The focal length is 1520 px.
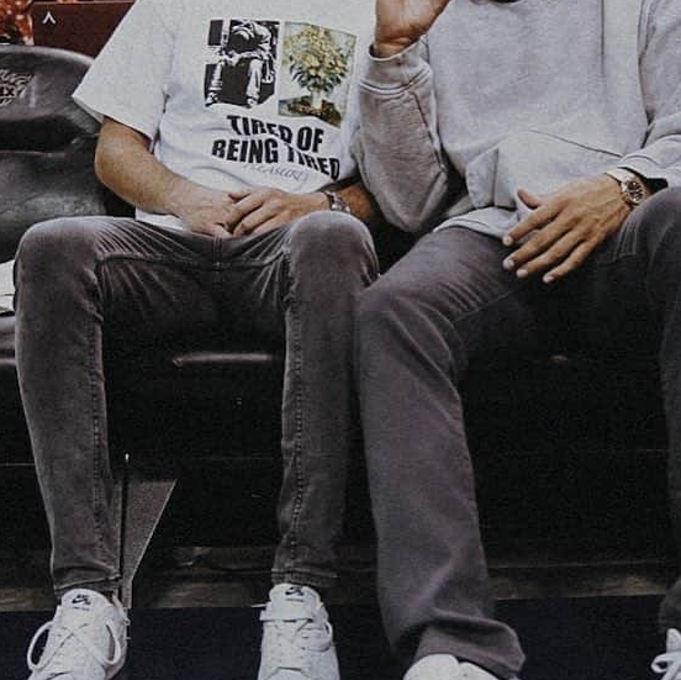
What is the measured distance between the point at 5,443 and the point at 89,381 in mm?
515

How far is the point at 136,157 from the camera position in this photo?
2423mm

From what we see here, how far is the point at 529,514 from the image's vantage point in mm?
2732

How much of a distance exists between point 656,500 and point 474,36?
91cm

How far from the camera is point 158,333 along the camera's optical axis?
2254mm

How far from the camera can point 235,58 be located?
245cm

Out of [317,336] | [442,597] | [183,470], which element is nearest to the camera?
[442,597]

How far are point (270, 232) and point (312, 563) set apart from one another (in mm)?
509

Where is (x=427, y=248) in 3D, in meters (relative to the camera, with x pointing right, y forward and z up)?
(0.12, 2.06, 0.12)

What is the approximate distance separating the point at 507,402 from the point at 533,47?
1.73ft

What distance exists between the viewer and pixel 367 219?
237 cm

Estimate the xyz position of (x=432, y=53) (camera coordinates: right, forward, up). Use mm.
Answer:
(139, 2276, 433)

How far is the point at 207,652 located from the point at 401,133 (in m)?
0.77

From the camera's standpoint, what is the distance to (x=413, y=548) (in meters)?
1.74

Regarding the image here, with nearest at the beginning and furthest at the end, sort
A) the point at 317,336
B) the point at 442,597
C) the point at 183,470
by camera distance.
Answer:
the point at 442,597, the point at 317,336, the point at 183,470

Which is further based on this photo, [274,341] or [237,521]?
[237,521]

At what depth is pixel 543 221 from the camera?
2.00 meters

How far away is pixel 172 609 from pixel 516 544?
68 centimetres

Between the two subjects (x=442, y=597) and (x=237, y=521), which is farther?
(x=237, y=521)

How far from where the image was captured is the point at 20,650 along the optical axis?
7.08 ft

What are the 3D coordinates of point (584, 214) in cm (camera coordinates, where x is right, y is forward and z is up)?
(32, 198, 16)

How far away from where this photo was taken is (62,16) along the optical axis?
3357 mm
